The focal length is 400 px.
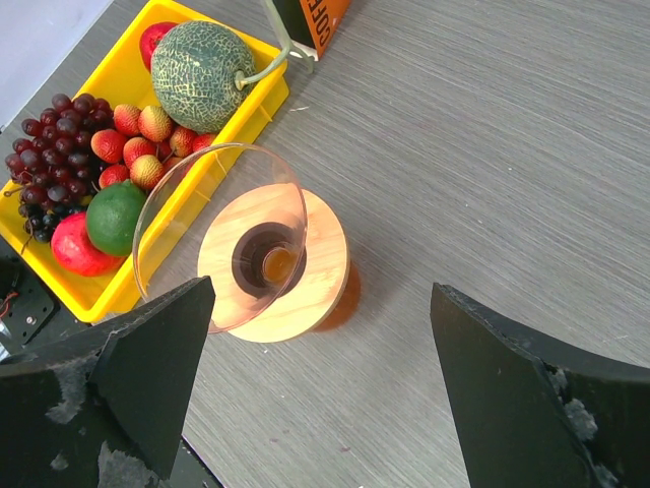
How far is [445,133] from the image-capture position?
436mm

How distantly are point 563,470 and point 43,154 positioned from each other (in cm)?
55.5

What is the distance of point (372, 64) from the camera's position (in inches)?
19.10

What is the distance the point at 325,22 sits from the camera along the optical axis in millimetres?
478

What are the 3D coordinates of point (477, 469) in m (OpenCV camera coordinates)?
(0.040, 0.060, 0.104)

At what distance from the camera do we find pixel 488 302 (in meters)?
0.379

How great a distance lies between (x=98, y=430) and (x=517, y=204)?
40.4cm

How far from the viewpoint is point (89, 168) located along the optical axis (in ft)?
1.619

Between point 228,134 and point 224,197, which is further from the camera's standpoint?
point 228,134

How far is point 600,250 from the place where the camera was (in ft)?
1.199

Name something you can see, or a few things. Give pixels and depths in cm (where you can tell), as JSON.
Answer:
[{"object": "dripper", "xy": [266, 259], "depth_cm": 30.4}, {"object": "yellow tray", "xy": [102, 291]}]

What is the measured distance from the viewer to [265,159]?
0.250 metres

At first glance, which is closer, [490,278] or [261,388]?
[490,278]

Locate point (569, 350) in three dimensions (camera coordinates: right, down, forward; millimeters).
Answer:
(52, 23, 85)

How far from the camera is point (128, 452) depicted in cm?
8.9

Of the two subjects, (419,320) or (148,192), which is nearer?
(419,320)

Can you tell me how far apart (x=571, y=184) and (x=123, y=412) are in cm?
42.6

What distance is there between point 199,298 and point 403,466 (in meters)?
0.311
